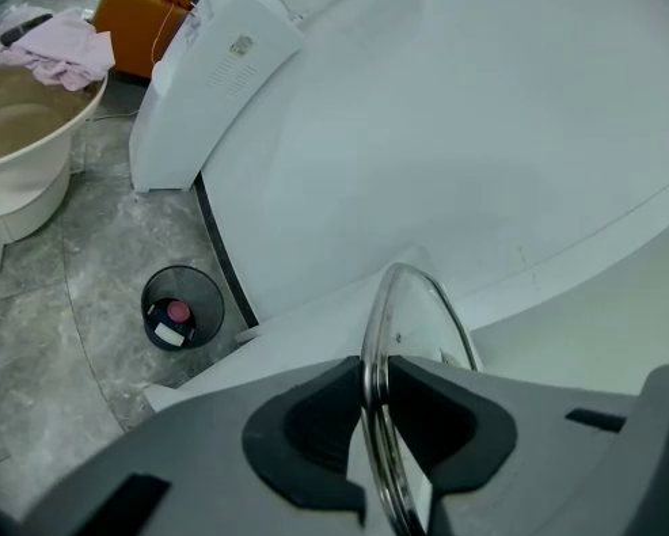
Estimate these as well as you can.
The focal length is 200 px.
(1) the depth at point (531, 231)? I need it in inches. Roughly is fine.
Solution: 13 inches from the camera.
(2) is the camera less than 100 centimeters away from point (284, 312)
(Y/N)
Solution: Y
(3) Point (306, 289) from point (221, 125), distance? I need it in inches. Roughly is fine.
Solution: I get 28 inches.
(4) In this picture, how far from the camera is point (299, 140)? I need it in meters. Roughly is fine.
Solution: About 0.57 meters.
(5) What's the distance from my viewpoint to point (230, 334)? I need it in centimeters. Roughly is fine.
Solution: About 84 centimeters from the camera.
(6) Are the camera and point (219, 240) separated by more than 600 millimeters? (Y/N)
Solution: Y
